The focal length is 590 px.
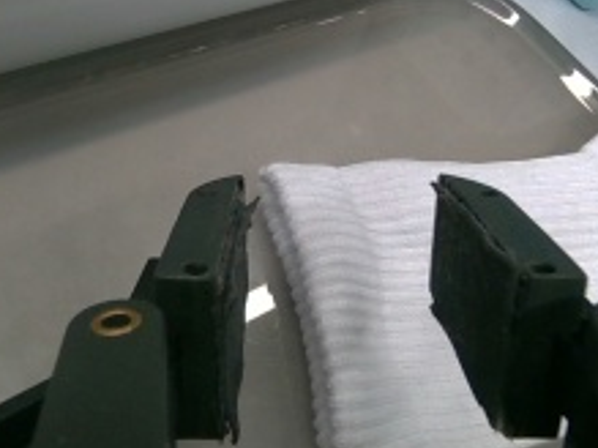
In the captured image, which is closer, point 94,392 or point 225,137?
point 94,392

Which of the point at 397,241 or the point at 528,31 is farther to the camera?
the point at 528,31

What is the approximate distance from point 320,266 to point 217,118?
54 mm

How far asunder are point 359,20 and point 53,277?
123 millimetres

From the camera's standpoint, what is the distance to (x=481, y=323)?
8.2 centimetres

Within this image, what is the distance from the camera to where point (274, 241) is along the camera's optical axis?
13.8cm

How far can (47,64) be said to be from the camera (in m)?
0.145

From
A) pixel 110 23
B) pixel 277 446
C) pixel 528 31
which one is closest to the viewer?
pixel 277 446

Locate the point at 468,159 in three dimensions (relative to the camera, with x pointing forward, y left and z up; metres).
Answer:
(0.170, -0.048, 0.019)

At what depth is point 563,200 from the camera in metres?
0.156

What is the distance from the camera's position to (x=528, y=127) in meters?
0.183

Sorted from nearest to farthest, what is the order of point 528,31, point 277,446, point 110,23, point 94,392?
1. point 94,392
2. point 277,446
3. point 110,23
4. point 528,31

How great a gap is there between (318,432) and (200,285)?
0.191ft

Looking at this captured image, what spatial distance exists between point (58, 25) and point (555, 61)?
0.158 metres

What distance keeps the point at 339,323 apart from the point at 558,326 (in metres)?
0.055

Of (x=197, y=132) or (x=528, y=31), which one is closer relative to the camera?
(x=197, y=132)

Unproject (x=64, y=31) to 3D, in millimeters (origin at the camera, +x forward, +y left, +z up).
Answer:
(139, 57, 47)

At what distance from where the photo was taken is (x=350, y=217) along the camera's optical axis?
136 millimetres

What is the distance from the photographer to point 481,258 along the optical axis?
81mm

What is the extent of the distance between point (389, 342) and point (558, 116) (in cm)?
10.7

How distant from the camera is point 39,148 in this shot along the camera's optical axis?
13.8 cm

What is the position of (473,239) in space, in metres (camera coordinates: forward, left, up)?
(0.084, -0.024, -0.002)

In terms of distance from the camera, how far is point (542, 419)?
0.078 metres
